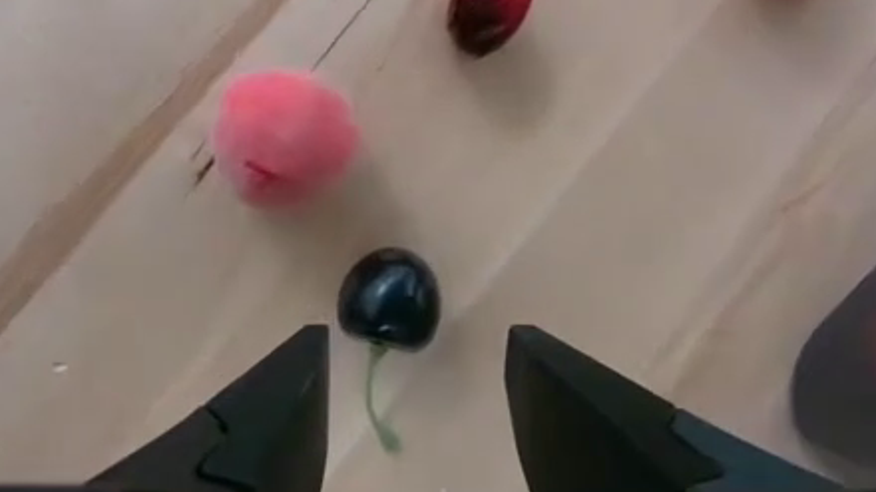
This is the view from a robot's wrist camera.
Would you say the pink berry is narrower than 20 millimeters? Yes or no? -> no
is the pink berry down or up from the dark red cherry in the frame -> down
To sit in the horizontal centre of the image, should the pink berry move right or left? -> right
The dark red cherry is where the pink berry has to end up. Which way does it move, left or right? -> right
